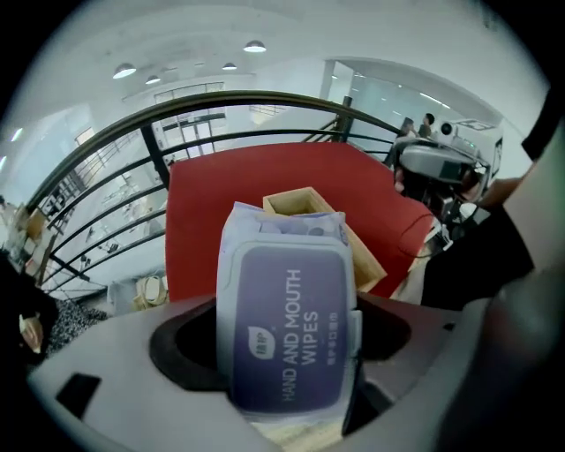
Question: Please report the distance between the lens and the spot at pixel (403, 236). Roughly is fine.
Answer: ~361 mm

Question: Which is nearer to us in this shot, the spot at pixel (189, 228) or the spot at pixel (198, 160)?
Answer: the spot at pixel (189, 228)

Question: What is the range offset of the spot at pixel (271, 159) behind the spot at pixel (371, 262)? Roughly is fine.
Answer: ~373 mm

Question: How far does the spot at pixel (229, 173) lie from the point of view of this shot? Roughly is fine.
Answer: ~484 mm

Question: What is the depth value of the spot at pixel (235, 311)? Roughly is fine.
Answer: ~60 mm

